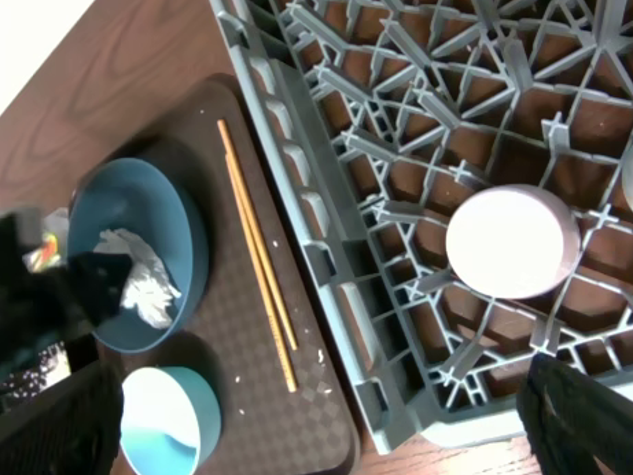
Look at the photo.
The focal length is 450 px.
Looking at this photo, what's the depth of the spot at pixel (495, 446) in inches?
13.1
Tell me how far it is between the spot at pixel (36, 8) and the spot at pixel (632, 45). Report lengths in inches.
24.4
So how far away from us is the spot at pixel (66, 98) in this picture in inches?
23.2
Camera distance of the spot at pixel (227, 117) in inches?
17.6
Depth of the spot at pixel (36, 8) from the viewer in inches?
21.1
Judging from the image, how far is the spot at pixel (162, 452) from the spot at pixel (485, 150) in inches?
17.4
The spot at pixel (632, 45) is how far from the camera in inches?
10.8
